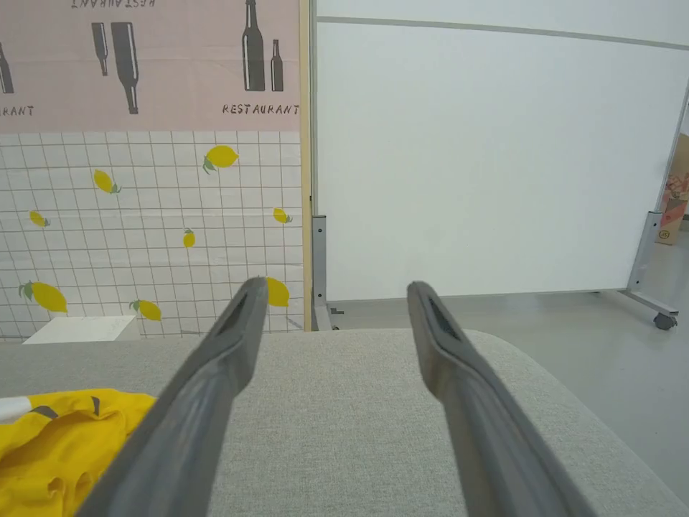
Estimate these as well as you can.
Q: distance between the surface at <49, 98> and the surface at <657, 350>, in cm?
approximately 171.8 centimetres
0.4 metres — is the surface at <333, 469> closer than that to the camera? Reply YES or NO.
YES
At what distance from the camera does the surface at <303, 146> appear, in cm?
approximately 82.3 centimetres
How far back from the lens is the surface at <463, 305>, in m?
approximately 1.233 metres
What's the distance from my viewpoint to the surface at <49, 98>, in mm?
approximately 717 millimetres
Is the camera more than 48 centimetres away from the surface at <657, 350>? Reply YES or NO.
YES
